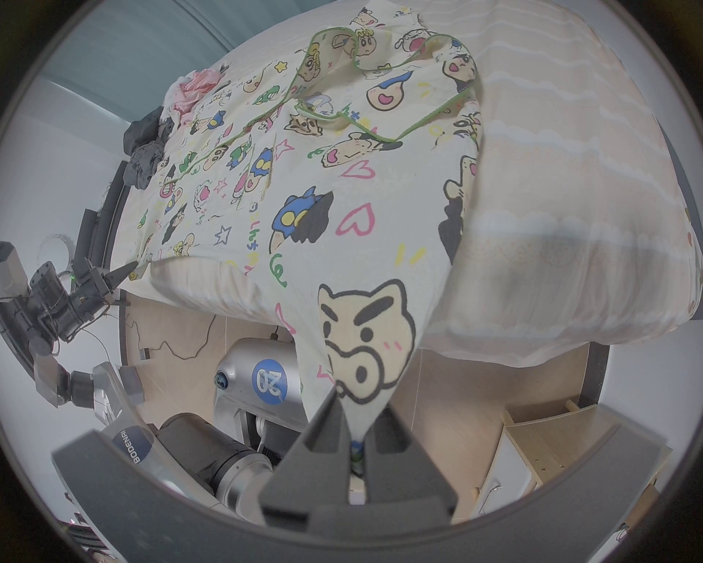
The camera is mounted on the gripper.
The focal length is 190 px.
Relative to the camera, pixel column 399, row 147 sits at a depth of 136 mm.
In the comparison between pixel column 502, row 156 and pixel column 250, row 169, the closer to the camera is pixel column 502, row 156.
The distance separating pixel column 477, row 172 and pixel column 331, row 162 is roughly 126 mm.
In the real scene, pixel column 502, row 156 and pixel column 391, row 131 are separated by 86 mm, point to point.
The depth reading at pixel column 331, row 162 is 161 mm.
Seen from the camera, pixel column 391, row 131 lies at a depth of 124 mm.
